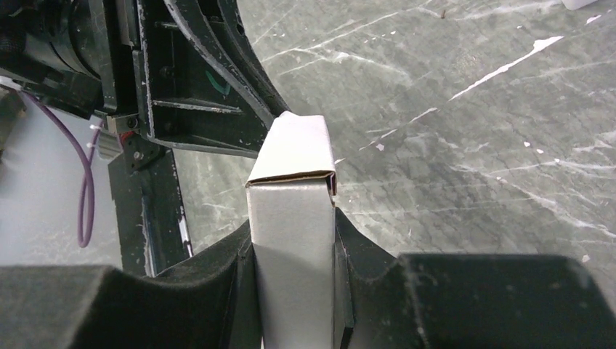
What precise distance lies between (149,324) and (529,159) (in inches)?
11.42

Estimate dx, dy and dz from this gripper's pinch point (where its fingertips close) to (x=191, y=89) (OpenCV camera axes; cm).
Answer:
(-6.1, -6.4, 2.2)

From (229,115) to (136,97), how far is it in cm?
5.5

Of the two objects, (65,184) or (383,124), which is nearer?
(383,124)

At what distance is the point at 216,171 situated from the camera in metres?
0.396

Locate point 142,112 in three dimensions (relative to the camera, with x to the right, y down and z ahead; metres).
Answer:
(-0.093, -0.033, 0.169)

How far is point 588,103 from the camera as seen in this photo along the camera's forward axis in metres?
0.246

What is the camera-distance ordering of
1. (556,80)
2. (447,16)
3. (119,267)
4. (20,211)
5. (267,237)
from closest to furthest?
(267,237), (556,80), (447,16), (119,267), (20,211)

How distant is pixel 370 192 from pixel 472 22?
0.192 meters

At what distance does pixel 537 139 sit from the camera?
25.5 centimetres

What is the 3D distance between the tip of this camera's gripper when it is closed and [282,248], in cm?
5.4

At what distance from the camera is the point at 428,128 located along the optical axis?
29.5 centimetres

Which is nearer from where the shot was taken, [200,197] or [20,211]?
[200,197]

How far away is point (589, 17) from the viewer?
0.260 metres

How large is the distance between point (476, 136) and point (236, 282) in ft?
0.851

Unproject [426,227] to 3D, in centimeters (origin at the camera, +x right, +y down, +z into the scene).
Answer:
(9.8, 4.8, 27.5)

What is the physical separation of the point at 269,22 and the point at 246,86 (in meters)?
0.305

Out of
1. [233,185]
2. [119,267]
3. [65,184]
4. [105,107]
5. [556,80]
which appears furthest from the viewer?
[65,184]

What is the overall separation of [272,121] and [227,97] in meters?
0.028

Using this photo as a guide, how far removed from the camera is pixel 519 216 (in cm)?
24.8

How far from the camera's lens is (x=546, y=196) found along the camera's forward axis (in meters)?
0.243

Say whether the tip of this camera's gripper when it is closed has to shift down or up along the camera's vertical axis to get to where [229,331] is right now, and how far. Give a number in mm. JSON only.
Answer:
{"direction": "down", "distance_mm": 21}

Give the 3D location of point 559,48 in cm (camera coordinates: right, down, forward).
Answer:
(20.8, -10.5, 26.4)

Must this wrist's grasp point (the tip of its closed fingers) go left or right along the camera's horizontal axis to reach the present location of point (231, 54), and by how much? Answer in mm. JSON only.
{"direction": "left", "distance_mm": 40}

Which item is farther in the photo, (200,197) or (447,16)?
(200,197)

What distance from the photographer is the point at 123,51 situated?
0.162m

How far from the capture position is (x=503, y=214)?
253 mm
